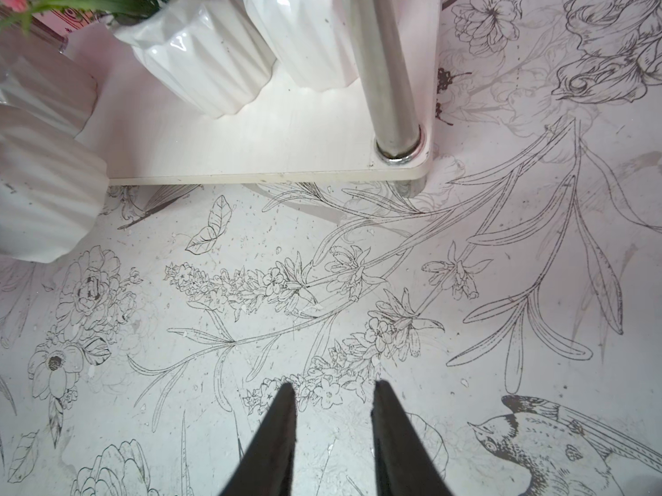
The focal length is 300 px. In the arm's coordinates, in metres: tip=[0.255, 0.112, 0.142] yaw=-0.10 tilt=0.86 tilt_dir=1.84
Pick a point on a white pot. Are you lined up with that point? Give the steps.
White pot: at (198, 45)
Going straight down, the gripper lands at: (405, 365)
Error right in the image ≈ -0.098 m
Error up in the image ≈ 0.182 m
Image right, in the arm's axes = (cos(yaw), sin(yaw)) = (cos(-0.10), sin(-0.10)) = (0.995, -0.100)
Image up, in the arm's axes = (-sin(yaw), cos(yaw)) = (0.100, 0.995)
Move = error right * image right + error up * image up = -0.098 * (0.995, -0.100) + 0.182 * (0.100, 0.995) = (-0.079, 0.191) m
New position = tip + move = (0.255, 0.112) + (-0.079, 0.191) = (0.176, 0.303) m
Distance to move = sqrt((-0.079)^2 + 0.191^2) = 0.207 m
Lined up (within 0.02 m)? 0.207 >= 0.02, so no
